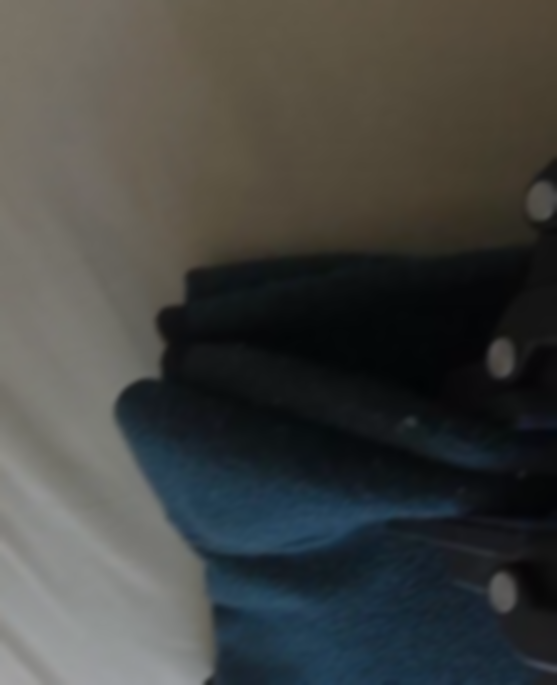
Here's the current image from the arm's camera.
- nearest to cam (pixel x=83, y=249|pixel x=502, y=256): pixel x=502, y=256
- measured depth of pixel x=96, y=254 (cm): 17.0
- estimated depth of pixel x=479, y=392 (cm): 9.0
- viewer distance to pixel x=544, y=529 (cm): 6.8
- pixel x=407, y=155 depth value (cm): 13.2
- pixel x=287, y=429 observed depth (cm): 11.4
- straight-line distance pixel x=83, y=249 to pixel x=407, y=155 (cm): 11.0
